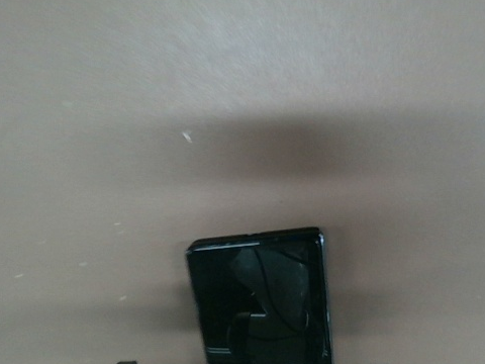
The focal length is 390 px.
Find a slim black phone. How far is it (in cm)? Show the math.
Position in the image: (259, 284)
Edges: (206, 358), (331, 348)
Size in pixels = sqrt((331 - 206)^2 + (358 - 348)^2) = 125 px
Real size: about 7.0 cm
Distance = focal length * real size / size in pixels = 390 * 7.0 / 125 = 21.8 cm
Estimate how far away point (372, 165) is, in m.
0.196
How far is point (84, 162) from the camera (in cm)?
19.5
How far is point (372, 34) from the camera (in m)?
0.177
